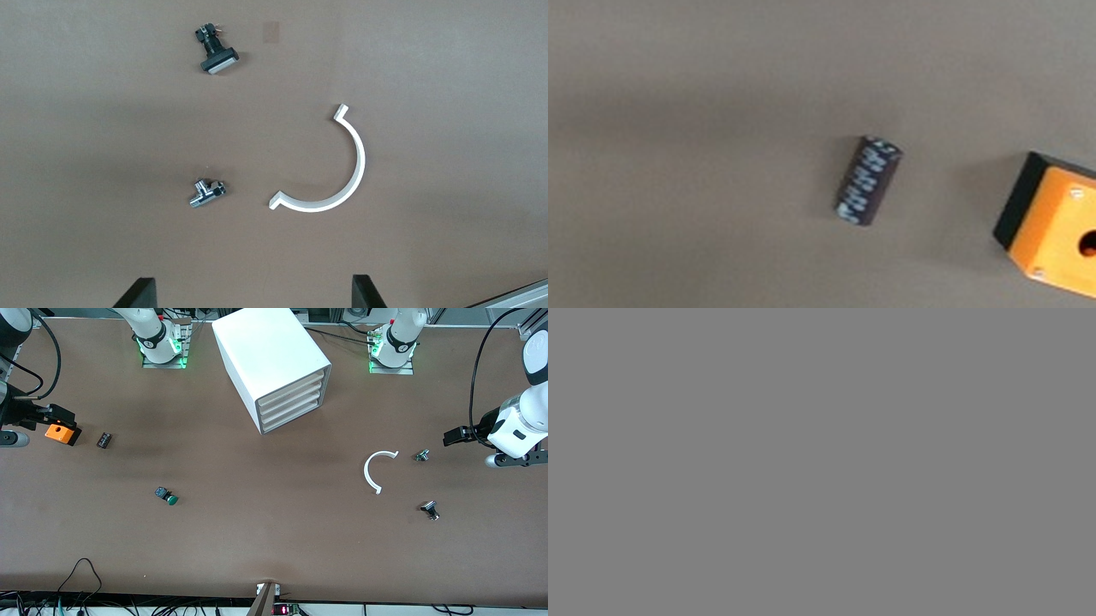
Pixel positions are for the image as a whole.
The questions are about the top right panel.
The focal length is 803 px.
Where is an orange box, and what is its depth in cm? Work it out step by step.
Pixel: (1076, 230)
Endpoints: (1049, 284), (1094, 179)
Size in pixels = sqrt((1094 - 1049)^2 + (284 - 179)^2) = 114 px
Physical size ≈ 8.3 cm
Depth = focal length * physical size / size in pixels = 803 * 8.3 / 114 = 58.5 cm
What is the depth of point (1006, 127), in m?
0.61
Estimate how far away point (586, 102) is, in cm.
58.4
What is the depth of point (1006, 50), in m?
0.59
